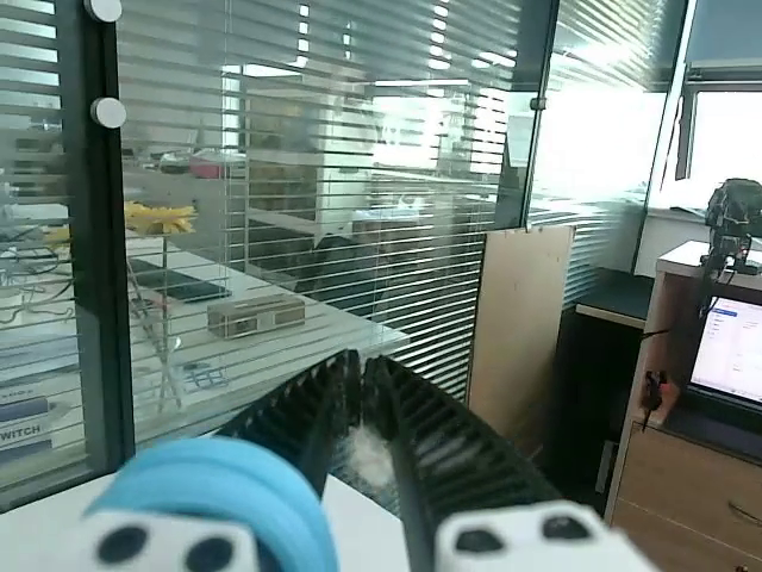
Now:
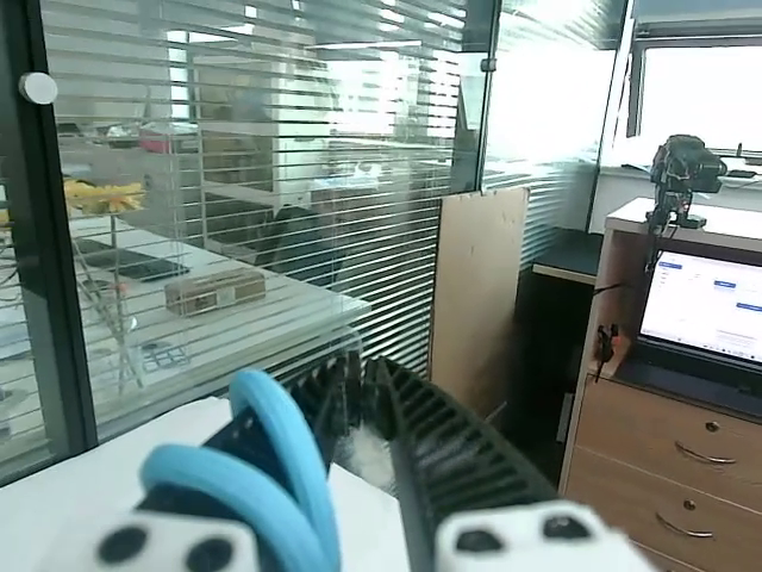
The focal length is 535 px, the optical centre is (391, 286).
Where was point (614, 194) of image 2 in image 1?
[663, 237]
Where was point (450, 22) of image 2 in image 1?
[501, 61]
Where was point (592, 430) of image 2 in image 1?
[637, 482]
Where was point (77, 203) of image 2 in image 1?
[133, 223]
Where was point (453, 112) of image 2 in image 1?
[497, 148]
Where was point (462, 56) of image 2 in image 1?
[511, 95]
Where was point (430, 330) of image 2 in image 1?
[469, 366]
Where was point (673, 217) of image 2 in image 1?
[730, 262]
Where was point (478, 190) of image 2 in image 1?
[523, 226]
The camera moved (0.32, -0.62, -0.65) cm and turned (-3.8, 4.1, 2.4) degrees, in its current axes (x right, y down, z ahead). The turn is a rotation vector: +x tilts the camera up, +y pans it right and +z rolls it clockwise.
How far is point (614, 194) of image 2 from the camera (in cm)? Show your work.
In image 1: (663, 237)
Lens distortion: small
Without the rotation = (663, 237) rotated by (3.8, -4.1, -2.4) degrees = (616, 193)
Disparity in x = 616 - 614 = 2 px, too small to triangulate
Estimated depth ~ 194.0 cm
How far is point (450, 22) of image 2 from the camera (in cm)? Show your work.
In image 1: (501, 61)
Lens distortion: small
Without the rotation = (501, 61) rotated by (3.8, -4.1, -2.4) degrees = (454, 17)
Disparity in y = 17 - 22 = -5 px, too small to triangulate
Estimated depth ~ 107.2 cm
